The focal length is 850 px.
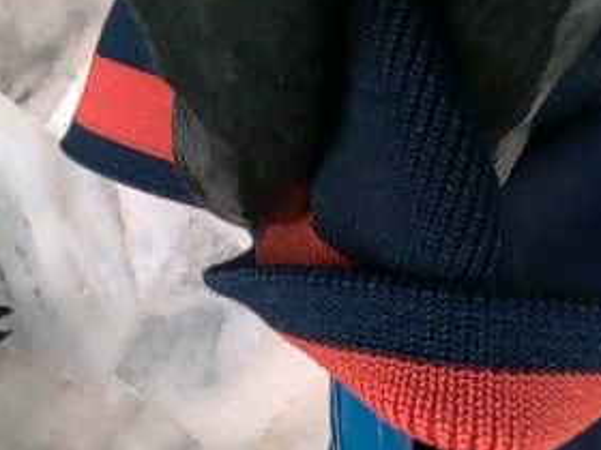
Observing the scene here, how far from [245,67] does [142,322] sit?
0.99 m

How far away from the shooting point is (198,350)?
1.01m

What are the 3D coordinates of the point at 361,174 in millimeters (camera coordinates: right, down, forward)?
(5, -4, 65)

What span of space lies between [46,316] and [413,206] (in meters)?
1.08

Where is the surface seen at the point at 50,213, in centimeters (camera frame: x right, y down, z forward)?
(-30.5, -1.4, 104.0)

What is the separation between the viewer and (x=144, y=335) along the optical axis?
103.4 cm

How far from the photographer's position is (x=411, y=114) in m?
0.06

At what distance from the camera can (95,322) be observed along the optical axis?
1.06 metres

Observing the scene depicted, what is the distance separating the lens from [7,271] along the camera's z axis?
3.585 ft

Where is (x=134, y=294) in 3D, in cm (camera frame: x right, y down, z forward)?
(-20.0, 8.4, 102.3)

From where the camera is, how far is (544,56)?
0.07 meters

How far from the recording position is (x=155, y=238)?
989 mm

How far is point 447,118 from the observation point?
0.06 metres

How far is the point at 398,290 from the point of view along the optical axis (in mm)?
64

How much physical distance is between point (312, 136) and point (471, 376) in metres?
0.02

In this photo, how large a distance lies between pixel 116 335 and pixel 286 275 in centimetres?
101.6
